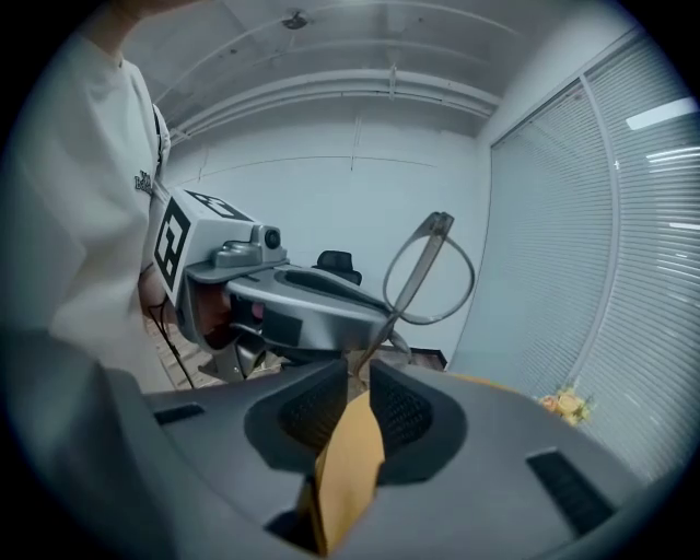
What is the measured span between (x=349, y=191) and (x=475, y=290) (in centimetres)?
157.7

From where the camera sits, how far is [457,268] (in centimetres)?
146.6

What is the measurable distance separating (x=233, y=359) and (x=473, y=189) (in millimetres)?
2057

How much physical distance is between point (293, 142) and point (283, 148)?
0.138 meters

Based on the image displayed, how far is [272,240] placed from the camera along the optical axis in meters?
0.140

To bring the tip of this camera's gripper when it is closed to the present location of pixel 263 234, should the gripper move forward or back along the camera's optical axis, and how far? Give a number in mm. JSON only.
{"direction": "forward", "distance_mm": 24}

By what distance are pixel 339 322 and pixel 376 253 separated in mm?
1592

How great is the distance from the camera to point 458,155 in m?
1.328

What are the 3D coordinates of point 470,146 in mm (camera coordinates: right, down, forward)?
(1252, -1428, 1277)

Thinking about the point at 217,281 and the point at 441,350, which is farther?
the point at 441,350

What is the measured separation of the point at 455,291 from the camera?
4.925 feet

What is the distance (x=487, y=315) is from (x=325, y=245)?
5.434 ft

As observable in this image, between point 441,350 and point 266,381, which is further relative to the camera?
point 441,350

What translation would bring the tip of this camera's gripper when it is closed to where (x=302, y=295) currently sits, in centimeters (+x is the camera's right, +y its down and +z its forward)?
(-2.5, -4.2, -0.8)

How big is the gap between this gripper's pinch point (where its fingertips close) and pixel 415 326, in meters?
1.738

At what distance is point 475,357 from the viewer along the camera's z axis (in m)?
1.174

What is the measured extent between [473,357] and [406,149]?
2.113 m

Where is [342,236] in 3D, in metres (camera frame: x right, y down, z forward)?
(-0.125, -0.425, 1.674)

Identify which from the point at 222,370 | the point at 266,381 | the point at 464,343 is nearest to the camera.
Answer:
the point at 266,381

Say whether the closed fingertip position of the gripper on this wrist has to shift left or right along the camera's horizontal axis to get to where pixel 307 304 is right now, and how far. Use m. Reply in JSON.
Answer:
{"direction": "left", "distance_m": 0.020}

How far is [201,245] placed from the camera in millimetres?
86

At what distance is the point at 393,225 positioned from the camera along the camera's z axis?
1.570 m

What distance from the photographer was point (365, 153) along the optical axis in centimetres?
148.7

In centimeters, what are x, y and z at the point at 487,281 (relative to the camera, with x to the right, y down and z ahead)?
(113.7, 3.2, 120.0)

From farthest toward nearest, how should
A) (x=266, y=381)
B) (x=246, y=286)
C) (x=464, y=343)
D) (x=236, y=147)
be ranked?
(x=236, y=147)
(x=464, y=343)
(x=246, y=286)
(x=266, y=381)

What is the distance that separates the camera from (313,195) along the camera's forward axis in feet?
5.394

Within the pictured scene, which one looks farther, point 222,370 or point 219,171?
point 219,171
